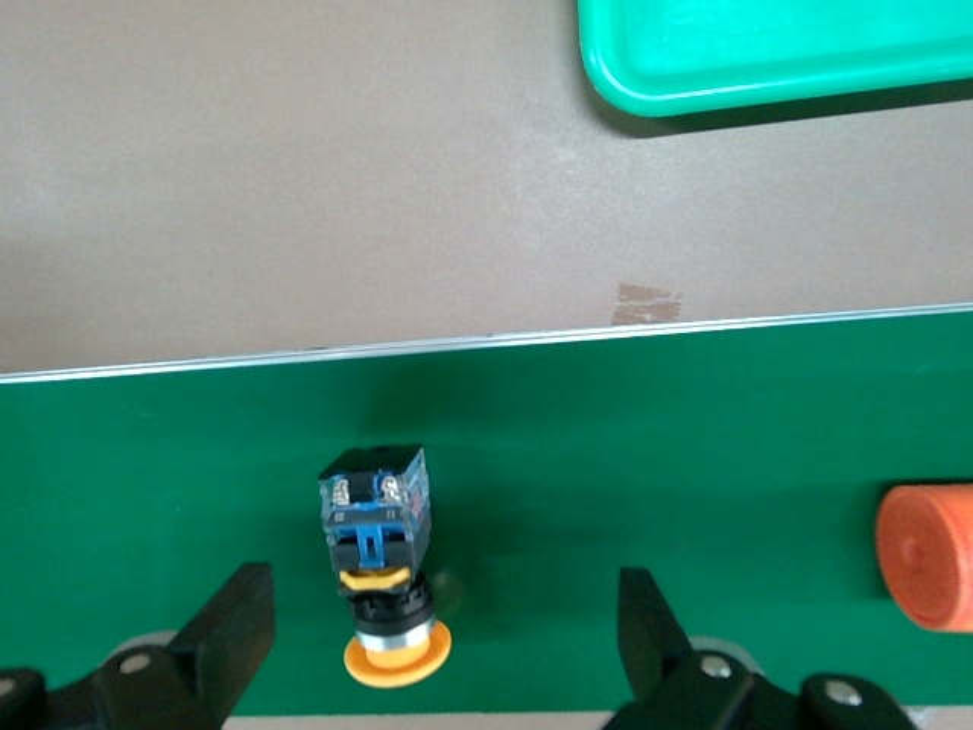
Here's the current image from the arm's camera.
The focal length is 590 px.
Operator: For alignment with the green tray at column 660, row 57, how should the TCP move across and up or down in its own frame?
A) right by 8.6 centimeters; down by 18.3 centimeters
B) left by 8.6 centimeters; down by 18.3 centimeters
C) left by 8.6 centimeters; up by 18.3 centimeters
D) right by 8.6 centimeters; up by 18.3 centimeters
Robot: D)
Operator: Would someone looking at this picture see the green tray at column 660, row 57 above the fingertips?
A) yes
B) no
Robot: A)
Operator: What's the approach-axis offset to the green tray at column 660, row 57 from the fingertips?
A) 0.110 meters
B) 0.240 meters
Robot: A)
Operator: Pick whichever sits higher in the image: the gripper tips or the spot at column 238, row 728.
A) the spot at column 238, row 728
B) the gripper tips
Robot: B)
